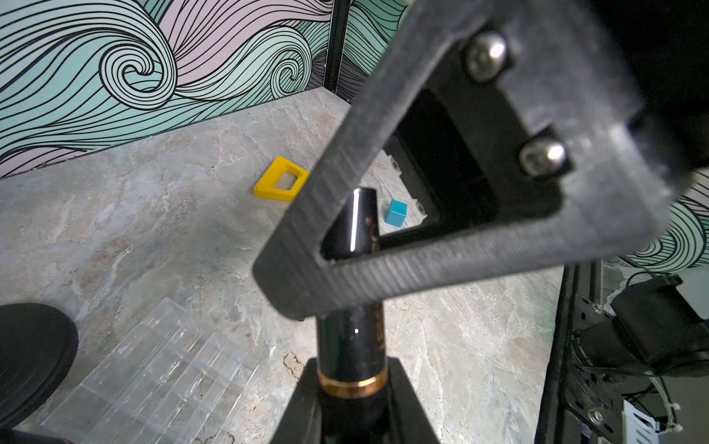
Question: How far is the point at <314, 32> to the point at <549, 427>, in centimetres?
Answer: 85.2

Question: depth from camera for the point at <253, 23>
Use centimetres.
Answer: 54.5

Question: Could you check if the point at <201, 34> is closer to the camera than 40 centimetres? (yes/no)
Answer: no

